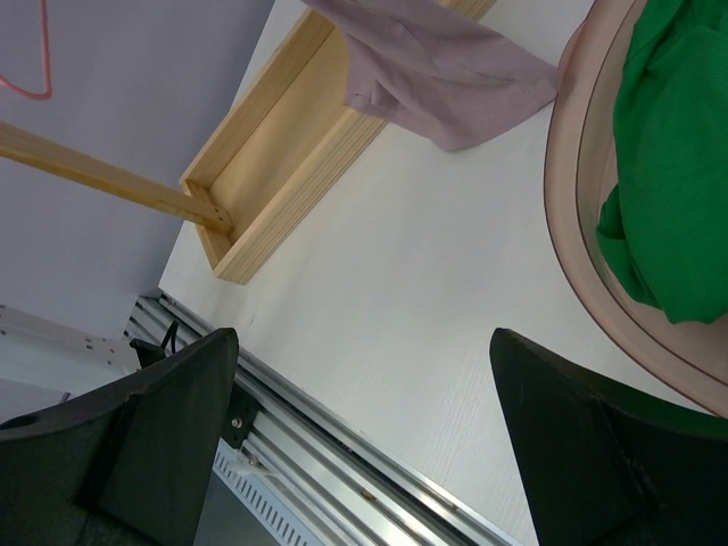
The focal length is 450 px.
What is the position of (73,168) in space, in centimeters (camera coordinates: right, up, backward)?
(-34.5, 12.8, -51.5)

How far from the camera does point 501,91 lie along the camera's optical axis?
46.7 cm

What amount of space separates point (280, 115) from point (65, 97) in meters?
0.323

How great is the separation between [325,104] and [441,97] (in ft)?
0.768

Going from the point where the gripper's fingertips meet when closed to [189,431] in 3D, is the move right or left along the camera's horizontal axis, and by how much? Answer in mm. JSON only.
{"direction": "left", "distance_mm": 42}

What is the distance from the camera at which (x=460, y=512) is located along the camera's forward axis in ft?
1.357

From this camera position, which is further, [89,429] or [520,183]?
[520,183]

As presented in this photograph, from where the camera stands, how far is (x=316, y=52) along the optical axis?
697 mm

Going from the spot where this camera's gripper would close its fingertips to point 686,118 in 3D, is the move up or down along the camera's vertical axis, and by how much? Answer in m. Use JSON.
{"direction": "up", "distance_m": 0.125}

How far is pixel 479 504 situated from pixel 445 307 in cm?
18.9

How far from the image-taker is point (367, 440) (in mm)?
488

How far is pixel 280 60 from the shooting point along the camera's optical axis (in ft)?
2.242

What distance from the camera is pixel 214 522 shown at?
1.952ft

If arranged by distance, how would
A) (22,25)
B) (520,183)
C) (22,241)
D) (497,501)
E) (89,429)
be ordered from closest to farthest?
(89,429) → (497,501) → (520,183) → (22,25) → (22,241)

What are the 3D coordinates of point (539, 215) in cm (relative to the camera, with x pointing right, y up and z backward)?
(16.7, 6.1, -43.4)

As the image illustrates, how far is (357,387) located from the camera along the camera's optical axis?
51.1cm

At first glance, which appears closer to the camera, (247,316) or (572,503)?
(572,503)

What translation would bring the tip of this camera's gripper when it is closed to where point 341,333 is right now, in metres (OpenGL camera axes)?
(-0.031, -0.049, -0.395)

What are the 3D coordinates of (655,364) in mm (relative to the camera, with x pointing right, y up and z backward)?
(172, -52, -263)

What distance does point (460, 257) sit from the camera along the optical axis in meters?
0.475

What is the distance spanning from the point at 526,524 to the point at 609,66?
1.254ft

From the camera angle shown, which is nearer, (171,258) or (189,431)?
(189,431)

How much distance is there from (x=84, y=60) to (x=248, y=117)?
0.830 ft

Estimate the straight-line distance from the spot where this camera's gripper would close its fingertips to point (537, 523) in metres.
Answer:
0.072

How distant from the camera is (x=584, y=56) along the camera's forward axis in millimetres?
326

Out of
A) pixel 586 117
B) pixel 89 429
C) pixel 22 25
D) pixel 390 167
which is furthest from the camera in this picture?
pixel 22 25

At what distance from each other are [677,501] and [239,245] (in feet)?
1.985
